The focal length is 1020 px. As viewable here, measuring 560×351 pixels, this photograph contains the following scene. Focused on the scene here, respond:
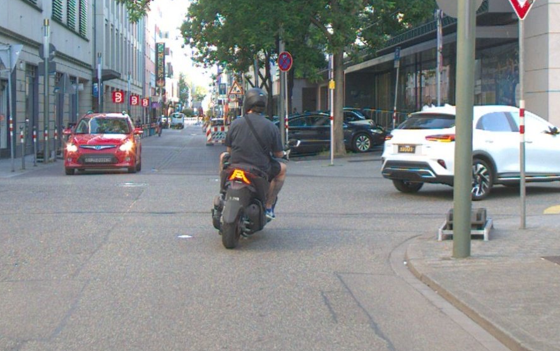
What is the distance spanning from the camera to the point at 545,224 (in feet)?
42.8

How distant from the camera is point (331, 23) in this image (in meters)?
30.6

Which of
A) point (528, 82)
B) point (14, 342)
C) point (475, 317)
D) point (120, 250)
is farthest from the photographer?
point (528, 82)

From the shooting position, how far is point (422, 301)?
8.52 m

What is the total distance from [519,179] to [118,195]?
6.87 meters

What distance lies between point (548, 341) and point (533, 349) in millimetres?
138

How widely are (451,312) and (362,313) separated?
0.76 meters

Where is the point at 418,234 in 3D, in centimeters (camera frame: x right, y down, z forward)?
(172, 69, 1287)

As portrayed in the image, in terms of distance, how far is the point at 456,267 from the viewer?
996cm

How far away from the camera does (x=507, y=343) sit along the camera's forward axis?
7.08 m

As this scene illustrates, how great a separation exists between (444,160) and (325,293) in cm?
833

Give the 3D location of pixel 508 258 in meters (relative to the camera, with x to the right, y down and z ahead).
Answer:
(2.30, 0.79, 10.46)

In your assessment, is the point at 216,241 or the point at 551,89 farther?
the point at 551,89

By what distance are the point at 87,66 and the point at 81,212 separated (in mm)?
45841

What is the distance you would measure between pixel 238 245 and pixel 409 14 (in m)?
22.7

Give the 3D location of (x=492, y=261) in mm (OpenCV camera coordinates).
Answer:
(2089, 796, 10218)

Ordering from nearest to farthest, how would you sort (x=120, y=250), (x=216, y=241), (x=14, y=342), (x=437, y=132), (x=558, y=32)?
(x=14, y=342), (x=120, y=250), (x=216, y=241), (x=437, y=132), (x=558, y=32)

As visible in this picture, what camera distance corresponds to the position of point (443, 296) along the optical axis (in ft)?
28.9

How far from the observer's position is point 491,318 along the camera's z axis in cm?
766

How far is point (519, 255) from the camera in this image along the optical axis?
10488 millimetres

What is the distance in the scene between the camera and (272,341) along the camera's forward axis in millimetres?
6938

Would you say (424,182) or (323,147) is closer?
(424,182)

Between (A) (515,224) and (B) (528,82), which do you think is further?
(B) (528,82)
